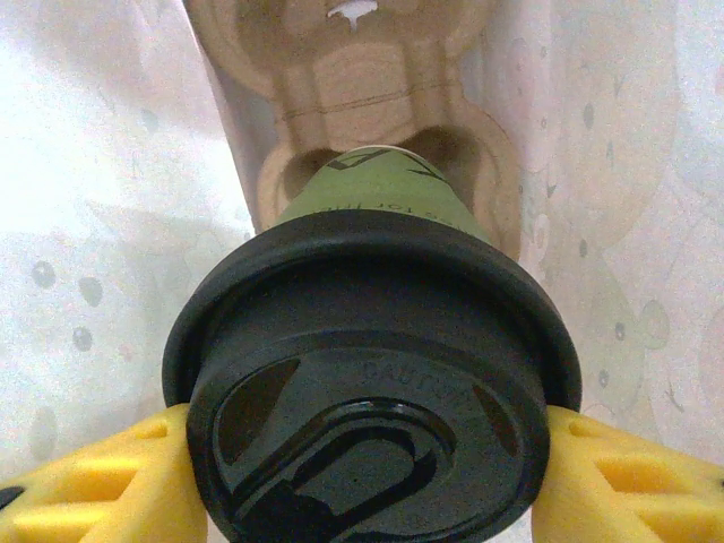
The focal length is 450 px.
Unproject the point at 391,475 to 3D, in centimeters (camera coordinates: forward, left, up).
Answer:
(8.1, -0.5, -3.8)

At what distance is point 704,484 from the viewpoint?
63mm

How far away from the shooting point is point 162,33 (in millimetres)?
136

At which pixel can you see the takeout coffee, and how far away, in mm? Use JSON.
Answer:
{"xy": [373, 386], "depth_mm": 73}

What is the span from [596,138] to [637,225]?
0.099ft

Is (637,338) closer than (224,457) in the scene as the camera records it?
No

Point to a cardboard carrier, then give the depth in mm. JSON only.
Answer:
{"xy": [341, 92], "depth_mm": 164}

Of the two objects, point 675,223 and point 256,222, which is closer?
point 675,223

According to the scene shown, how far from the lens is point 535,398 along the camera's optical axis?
0.236 ft

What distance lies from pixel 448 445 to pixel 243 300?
44mm

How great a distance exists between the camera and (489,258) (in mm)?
76

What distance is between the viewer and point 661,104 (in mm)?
96

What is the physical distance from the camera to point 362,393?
74 mm

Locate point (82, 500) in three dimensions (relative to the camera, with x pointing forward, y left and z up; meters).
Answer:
(0.071, 0.045, -0.037)

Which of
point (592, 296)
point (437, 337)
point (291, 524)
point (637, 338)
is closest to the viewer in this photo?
point (437, 337)

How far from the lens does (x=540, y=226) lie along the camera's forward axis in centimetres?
17.1

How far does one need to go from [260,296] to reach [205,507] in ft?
0.148

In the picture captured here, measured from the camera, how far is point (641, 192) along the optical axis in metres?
0.106
